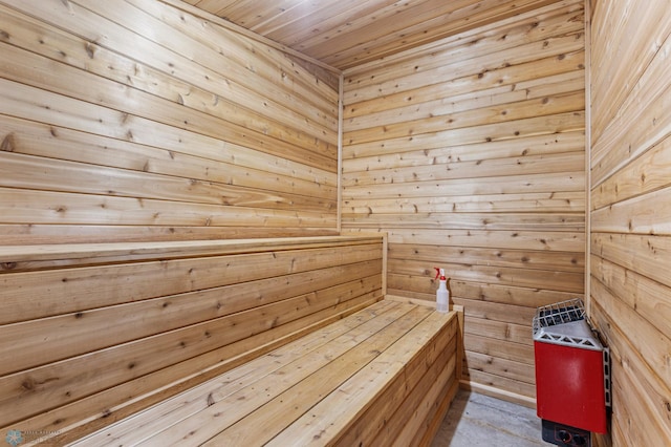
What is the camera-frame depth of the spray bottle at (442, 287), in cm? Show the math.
Opposite edges: (441, 268), (442, 312)
Actual size across the view ≈ 33.4 cm
Size in pixels = √((442 - 441)² + (312 - 268)²) = 44 px
Focal length ≈ 320 px
Depth = focal length × actual size / size in pixels = 320 × 33.4 / 44 = 242.9 cm
